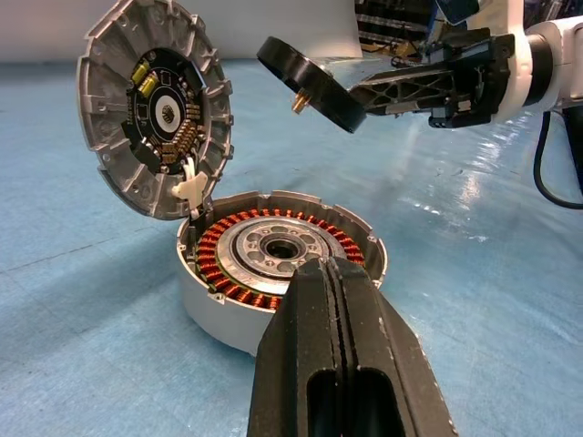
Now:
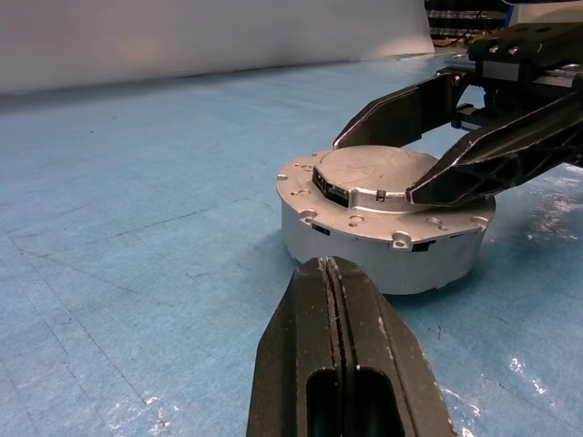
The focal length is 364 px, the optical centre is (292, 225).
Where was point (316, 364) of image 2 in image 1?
on the gripper
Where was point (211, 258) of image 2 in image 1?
[103, 306]
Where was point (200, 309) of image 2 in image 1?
[83, 377]
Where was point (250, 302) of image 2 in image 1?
[143, 364]
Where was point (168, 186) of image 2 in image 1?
[60, 208]
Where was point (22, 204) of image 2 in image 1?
out of view
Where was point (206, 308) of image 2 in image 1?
[90, 374]
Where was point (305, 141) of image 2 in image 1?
hidden
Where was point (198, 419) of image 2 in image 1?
out of view
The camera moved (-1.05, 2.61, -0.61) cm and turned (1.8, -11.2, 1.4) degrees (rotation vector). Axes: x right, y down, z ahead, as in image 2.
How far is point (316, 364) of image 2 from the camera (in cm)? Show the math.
In image 1: it moves with the camera, so can't triangulate
Depth by eye ≈ 6.1 cm
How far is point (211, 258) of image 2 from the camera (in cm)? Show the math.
In image 1: (103, 306)
Lens distortion: small
Corrected for the turn = (103, 306) rotated by (-1.8, 11.2, -1.4) degrees = (187, 315)
Disparity in y = 315 − 258 = 57 px
Pixels from centre = 315 − 225 = 90 px
Depth = (focal length × move down − pixels from centre × move ahead) / disparity = (364 × 2.61 − 90 × (-0.61)) / 57 = (950.04 − (-54.9)) / 57 = 1004.94 / 57 = 17.6 cm
